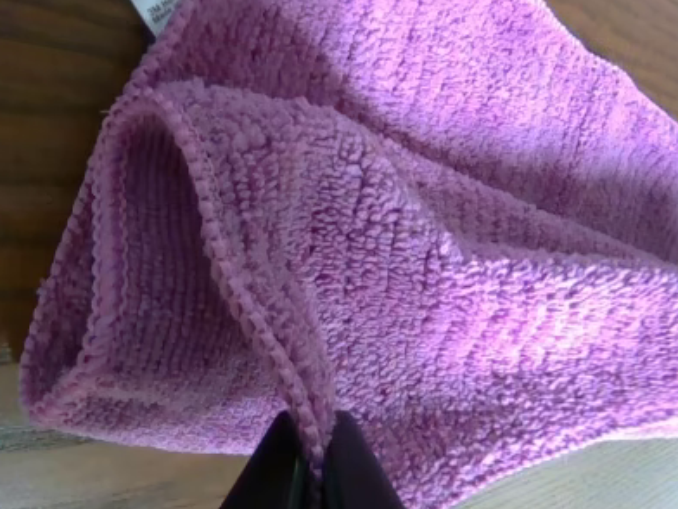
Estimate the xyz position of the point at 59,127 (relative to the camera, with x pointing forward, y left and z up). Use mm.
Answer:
(94, 48, 22)

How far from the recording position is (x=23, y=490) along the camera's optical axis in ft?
0.339

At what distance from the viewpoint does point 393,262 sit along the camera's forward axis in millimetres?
130

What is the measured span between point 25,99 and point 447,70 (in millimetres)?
102

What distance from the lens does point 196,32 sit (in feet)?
0.341

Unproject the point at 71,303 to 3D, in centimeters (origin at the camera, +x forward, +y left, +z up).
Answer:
(9.8, 4.8, -0.9)

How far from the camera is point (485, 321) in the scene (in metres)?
0.153

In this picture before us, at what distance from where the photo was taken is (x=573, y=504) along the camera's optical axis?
264 mm

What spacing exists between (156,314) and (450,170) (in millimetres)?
89

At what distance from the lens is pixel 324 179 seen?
0.115 metres

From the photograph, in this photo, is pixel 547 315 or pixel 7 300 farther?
pixel 547 315

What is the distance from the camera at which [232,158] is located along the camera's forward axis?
0.098 meters

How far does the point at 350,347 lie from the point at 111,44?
81 mm

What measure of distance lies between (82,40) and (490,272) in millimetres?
107

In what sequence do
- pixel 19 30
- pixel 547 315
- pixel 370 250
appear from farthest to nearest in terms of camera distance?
pixel 547 315, pixel 370 250, pixel 19 30

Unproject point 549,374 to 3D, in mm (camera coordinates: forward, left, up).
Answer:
(182, -66, -38)

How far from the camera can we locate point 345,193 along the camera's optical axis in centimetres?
11.8

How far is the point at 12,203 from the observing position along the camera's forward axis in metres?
0.092

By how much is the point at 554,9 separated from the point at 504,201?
64mm

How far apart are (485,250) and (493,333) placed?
2.5 cm

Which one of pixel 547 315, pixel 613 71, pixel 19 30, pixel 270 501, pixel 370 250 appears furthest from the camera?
pixel 613 71

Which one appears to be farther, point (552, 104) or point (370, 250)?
point (552, 104)

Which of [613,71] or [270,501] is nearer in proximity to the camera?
[270,501]
